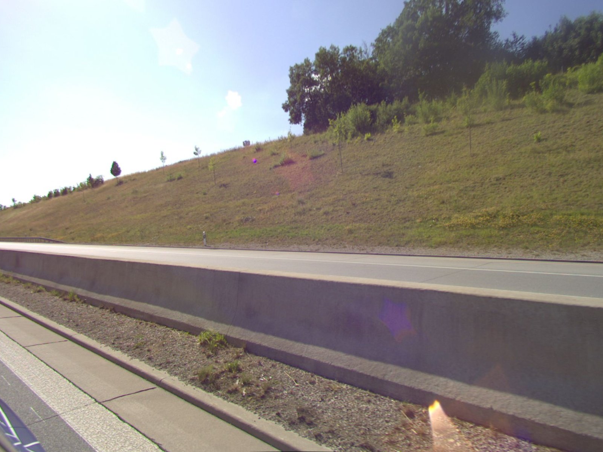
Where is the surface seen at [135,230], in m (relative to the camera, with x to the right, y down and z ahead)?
(-18.94, 0.52, 42.70)

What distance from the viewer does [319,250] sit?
67.5 feet

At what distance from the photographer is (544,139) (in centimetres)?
2542

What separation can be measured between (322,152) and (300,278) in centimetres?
3713

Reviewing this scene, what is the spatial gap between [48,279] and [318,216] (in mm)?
19341

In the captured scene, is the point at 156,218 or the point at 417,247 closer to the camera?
the point at 417,247

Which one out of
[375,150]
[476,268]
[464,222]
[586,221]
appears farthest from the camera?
[375,150]

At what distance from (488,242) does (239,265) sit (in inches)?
427

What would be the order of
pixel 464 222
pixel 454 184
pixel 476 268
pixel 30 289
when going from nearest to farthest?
pixel 30 289 → pixel 476 268 → pixel 464 222 → pixel 454 184

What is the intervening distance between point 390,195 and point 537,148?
31.5ft

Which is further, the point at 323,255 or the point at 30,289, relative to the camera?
the point at 323,255

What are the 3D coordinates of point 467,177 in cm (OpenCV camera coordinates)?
(1049, -296, 2391)

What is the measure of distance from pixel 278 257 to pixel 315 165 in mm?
25273

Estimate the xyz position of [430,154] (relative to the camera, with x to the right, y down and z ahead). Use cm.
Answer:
(1053, -562, 3066)

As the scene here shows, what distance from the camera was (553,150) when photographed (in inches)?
909

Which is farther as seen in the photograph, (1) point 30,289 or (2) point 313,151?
(2) point 313,151

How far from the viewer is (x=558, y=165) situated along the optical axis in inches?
832

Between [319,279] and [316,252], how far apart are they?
430 inches

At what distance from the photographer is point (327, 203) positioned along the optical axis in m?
28.6

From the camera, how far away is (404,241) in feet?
62.8

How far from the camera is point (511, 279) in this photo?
8.80m

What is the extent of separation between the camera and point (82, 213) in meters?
72.5

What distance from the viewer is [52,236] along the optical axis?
60.1 meters
